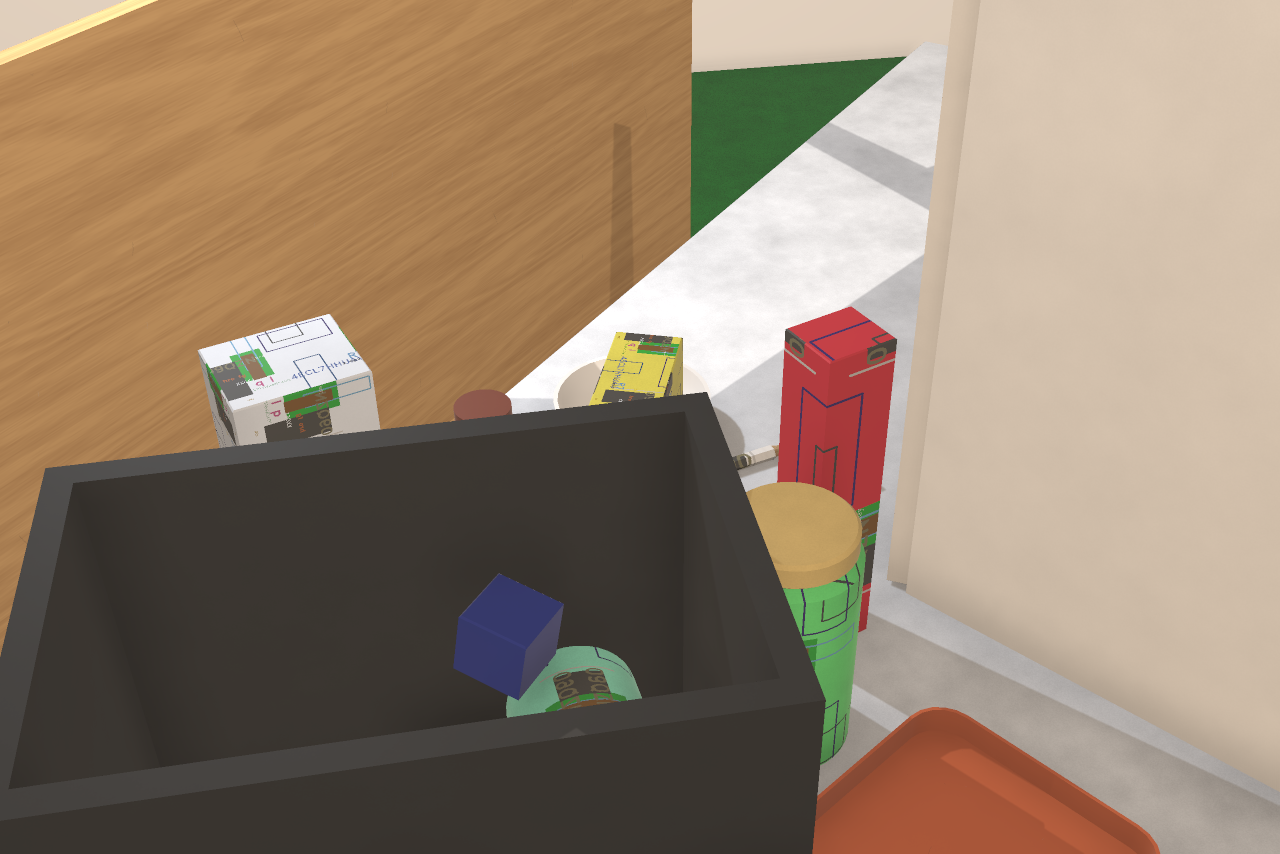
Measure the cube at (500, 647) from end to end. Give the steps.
Physical span ≈ 4.8 cm
Endpoints: (483, 682), (530, 588)
Apparent span = sqrt((530 - 483)^2 + (682 - 588)^2) = 105 px
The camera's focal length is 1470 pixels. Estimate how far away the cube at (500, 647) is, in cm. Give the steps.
Distance from the camera = focal length * physical span / apparent span = 1470 * 4.8 / 105 = 67.2 cm
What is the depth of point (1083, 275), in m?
0.71
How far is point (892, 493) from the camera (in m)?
0.98
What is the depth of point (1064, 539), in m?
0.79
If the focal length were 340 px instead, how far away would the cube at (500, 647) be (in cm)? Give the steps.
Distance from the camera = focal length * physical span / apparent span = 340 * 4.8 / 105 = 15.5 cm
